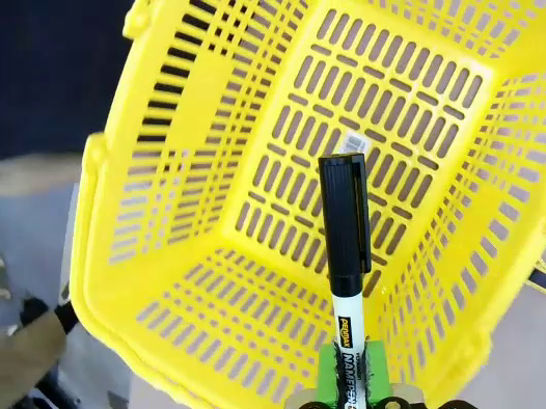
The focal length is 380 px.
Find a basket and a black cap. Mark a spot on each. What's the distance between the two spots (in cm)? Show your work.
Basket: pixel (482, 106), depth ≈ 31.1 cm
Black cap: pixel (342, 170), depth ≈ 11.4 cm
Difference in the image plane ≈ 17.6 cm
Depth difference = 31.1 - 11.4 = 19.7 cm
Distance = √(difference in the image plane² + depth difference²) = √(17.6² + 19.7²) = 26.4 cm
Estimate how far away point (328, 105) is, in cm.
33.8
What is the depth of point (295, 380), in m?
0.282
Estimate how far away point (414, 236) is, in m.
0.358
